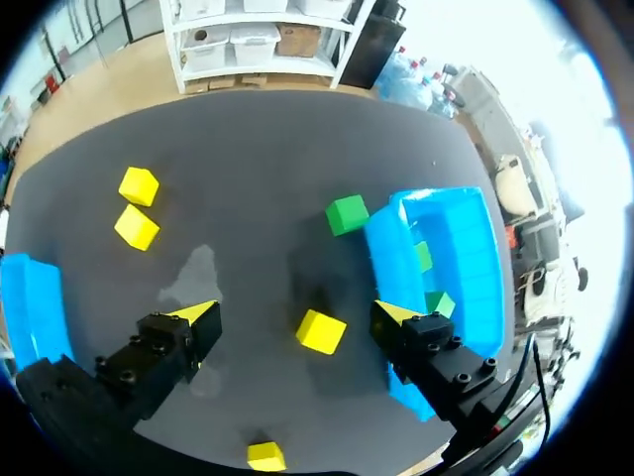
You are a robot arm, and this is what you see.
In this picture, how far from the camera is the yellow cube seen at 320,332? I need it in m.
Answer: The depth is 0.158 m.
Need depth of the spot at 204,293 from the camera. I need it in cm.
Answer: It's roughly 17.4 cm from the lens.
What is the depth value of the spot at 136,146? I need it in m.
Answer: Somewhere near 0.191 m.
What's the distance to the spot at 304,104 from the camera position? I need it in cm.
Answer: The depth is 25.6 cm.
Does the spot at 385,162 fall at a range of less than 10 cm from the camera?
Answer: No
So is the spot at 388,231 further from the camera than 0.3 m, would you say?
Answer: No
